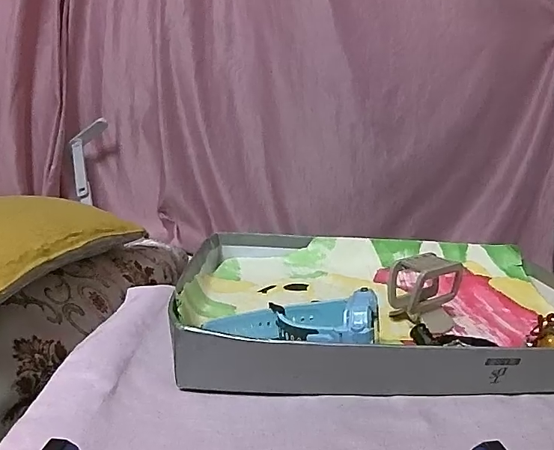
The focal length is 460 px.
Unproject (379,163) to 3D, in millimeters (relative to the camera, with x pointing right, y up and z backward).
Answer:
(303, 188, -1344)

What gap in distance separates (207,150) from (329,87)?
40.9cm

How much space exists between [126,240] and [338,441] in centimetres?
78.4

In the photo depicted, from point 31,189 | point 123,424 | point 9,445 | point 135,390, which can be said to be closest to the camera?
point 9,445

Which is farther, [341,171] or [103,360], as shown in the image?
[341,171]

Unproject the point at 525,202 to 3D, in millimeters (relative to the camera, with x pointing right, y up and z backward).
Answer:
(805, 104, -1349)

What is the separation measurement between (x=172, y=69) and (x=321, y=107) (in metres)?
0.464

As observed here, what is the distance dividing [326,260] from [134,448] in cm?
30.8

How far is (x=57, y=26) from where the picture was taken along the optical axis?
1.279 m

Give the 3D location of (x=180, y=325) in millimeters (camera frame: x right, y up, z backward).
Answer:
(-50, -51, -229)

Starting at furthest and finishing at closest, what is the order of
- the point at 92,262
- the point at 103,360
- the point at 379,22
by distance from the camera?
the point at 379,22 > the point at 92,262 > the point at 103,360

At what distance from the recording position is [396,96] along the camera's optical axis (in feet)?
4.246

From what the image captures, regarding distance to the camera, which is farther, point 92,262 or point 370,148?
point 370,148

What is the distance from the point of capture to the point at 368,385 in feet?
0.758

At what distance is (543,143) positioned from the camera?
1.312m

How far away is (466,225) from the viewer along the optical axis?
137.5cm

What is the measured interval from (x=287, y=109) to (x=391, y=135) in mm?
315

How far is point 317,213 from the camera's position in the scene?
1.402 metres

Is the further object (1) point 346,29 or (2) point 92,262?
(1) point 346,29

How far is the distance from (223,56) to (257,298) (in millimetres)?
1127

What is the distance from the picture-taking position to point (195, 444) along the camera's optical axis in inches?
7.30

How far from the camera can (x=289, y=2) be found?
1263 mm

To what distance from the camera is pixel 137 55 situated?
135.0 centimetres
